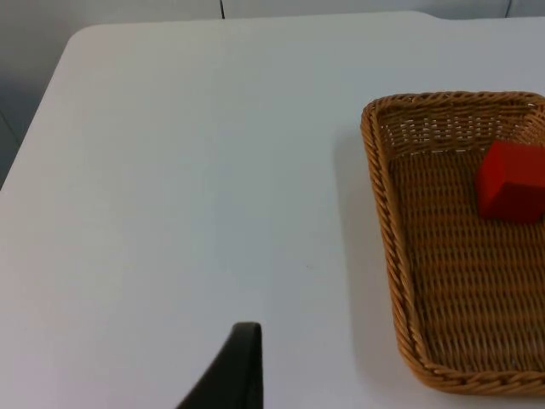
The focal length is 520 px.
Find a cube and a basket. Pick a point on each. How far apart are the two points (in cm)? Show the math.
Cube: at (511, 181), depth ≈ 44.0 cm
Basket: at (387, 214), depth ≈ 42.8 cm
Gap in the image plane ≈ 10.8 cm
Depth gap = 44.0 - 42.8 = 1.2 cm
Straight-line distance = √(gap in the image plane² + depth gap²) = √(10.8² + 1.2²) = 10.9 cm
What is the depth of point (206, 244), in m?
0.495
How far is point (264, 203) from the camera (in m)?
0.526
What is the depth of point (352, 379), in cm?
40.4
